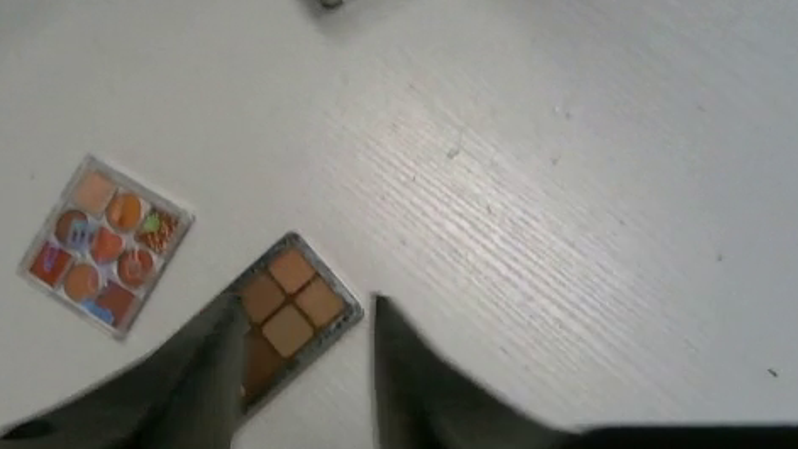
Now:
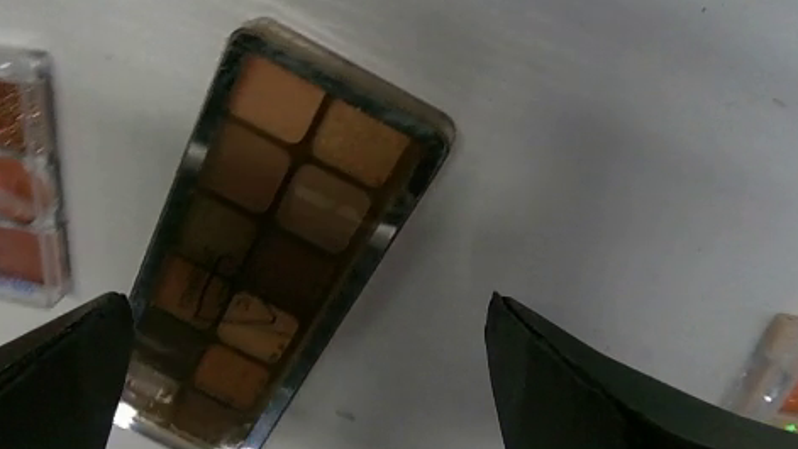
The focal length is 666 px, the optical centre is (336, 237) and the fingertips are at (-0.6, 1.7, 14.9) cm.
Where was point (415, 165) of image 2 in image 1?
[341, 318]
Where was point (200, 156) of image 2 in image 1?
[241, 284]
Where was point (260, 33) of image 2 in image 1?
[298, 236]
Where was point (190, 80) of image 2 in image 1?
[250, 252]
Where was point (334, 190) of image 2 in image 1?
[298, 323]
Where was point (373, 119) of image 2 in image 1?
[330, 292]
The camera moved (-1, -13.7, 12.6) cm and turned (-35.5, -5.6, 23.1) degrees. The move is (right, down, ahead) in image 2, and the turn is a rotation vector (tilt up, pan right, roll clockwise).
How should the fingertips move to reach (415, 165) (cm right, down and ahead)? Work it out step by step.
In image 1: (341, 318)
Lens distortion: small
With the camera's turn undone = (341, 318) rotated by (35.5, 5.6, -23.1) degrees = (355, -139)
Disparity in y = -139 - 165 = -304 px
Pixels from centre = -139 - 237 = -376 px
Depth = (focal length × move down - pixels from centre × move ahead) / disparity = (666 × (-13.7) - (-376) × 12.6) / (-304) = (-9124.2 - (-4737.6)) / (-304) = -4386.6 / (-304) = 14.4 cm
Right of the camera = (x - centre x) × depth / focal length = (415 - 336) × 14.4 / 666 = 1.7 cm
Down from the camera = (y - centre y) × depth / focal length = (165 - 237) × 14.4 / 666 = -1.6 cm
Offset = (right, down, depth) - fingertips = (1.7, -1.6, 14.4) - (-0.6, 1.7, 14.9) = (2.3, -3.3, -0.5) cm
Is that point where the fingertips would close? no
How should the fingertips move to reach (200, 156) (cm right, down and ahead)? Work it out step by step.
In image 1: (241, 284)
Lens distortion: small
With the camera's turn undone = (241, 284) rotated by (35.5, 5.6, -23.1) degrees = (235, -128)
Disparity in y = -128 - 156 = -284 px
Pixels from centre = -128 - 237 = -365 px
Depth = (focal length × move down - pixels from centre × move ahead) / disparity = (666 × (-13.7) - (-365) × 12.6) / (-284) = (-9124.2 - (-4599)) / (-284) = -4525.2 / (-284) = 15.9 cm
Right of the camera = (x - centre x) × depth / focal length = (200 - 336) × 15.9 / 666 = -3.2 cm
Down from the camera = (y - centre y) × depth / focal length = (156 - 237) × 15.9 / 666 = -1.9 cm
Offset = (right, down, depth) - fingertips = (-3.2, -1.9, 15.9) - (-0.6, 1.7, 14.9) = (-2.6, -3.6, 1.0) cm
Is that point where the fingertips would close? no
